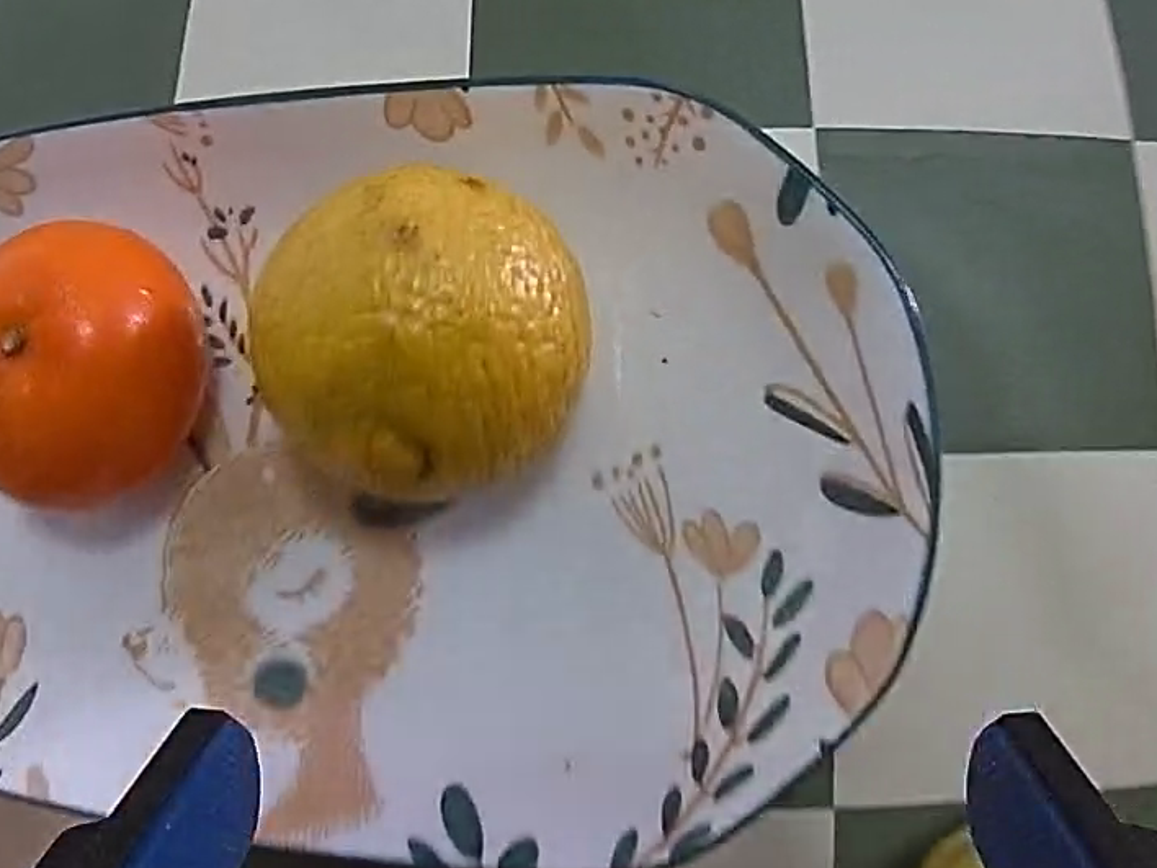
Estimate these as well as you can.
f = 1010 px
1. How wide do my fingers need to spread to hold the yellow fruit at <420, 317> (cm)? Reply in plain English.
The width of the yellow fruit at <420, 317> is 5.7 centimeters.
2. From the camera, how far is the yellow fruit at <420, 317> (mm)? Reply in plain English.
The z-distance from the camera to the yellow fruit at <420, 317> is 152 millimeters.
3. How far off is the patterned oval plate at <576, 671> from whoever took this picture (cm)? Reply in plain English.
From the lens, the patterned oval plate at <576, 671> is about 19.8 centimeters away.
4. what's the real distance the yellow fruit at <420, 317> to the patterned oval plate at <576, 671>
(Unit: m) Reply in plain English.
The real-world distance between the yellow fruit at <420, 317> and the patterned oval plate at <576, 671> is approximately 0.082 meters.
